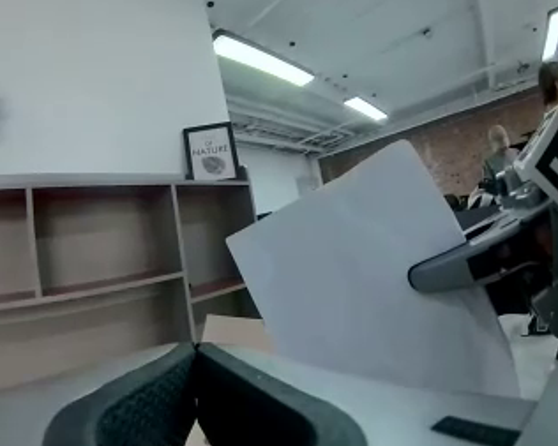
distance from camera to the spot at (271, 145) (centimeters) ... 549
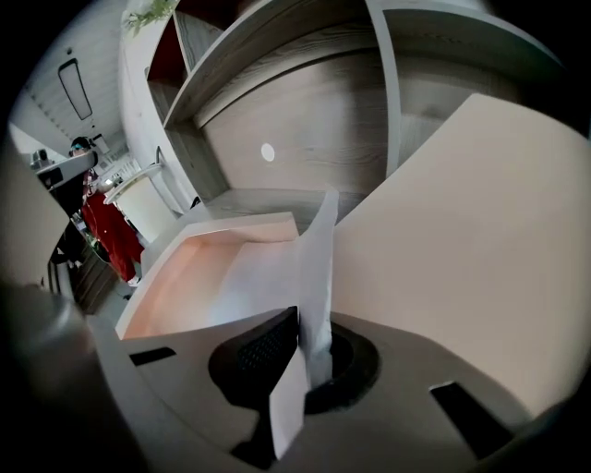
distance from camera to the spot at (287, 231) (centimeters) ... 21
